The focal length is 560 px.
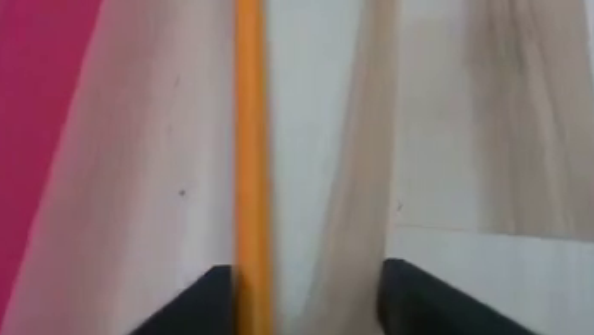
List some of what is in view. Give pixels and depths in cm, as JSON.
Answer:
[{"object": "orange pencil", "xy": [251, 220], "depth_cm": 10.6}]

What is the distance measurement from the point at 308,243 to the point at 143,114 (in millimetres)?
48

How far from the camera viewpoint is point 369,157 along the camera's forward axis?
114mm

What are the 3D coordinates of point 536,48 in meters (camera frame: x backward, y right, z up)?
(-0.121, 0.050, 0.025)

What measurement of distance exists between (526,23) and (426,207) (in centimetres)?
4.8

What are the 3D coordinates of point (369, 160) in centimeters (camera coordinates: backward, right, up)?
(-11.3, 1.4, 0.1)

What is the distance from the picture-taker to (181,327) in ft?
0.244

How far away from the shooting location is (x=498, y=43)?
12.2 centimetres

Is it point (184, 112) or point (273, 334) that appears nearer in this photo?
point (273, 334)

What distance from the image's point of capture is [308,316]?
100mm

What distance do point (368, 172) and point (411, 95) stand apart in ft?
0.066

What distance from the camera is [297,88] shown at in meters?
0.122

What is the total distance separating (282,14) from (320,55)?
0.050 ft

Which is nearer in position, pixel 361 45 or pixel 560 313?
pixel 560 313

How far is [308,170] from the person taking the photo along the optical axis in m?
0.113

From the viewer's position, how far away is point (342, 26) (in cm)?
12.8

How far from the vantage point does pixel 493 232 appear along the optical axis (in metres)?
0.105
